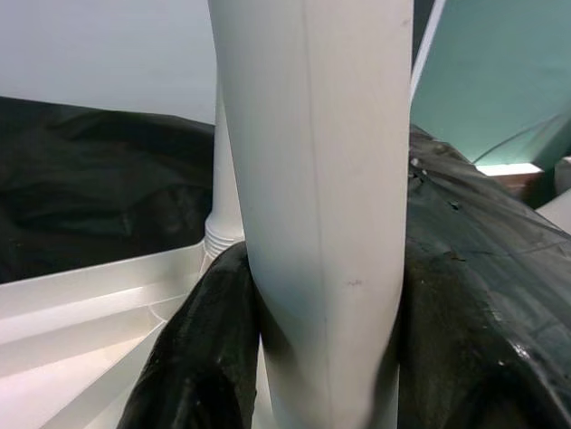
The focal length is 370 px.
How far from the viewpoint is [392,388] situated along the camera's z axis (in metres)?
0.08

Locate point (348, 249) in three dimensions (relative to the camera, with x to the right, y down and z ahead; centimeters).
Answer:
(1.1, 0.6, 6.3)

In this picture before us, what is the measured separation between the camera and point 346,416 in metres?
0.08

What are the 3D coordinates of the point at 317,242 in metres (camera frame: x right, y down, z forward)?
(0.005, 0.005, 0.062)

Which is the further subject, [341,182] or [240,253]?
[240,253]

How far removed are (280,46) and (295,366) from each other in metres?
0.06

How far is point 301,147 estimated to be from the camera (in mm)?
59

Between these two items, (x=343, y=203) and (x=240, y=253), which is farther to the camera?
(x=240, y=253)

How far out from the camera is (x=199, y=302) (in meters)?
0.07

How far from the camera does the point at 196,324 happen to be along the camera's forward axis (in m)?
0.06

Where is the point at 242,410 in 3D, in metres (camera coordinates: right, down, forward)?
(-0.007, 0.034, 0.063)

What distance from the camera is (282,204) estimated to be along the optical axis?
62 millimetres

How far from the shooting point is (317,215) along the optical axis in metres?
0.06

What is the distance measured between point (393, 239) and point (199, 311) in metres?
0.04

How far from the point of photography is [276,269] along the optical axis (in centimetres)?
6.8

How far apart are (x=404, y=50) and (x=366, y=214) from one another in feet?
0.09

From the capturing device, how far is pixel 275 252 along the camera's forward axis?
66mm

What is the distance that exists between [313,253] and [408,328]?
0.03 metres

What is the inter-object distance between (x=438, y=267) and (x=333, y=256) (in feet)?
0.07
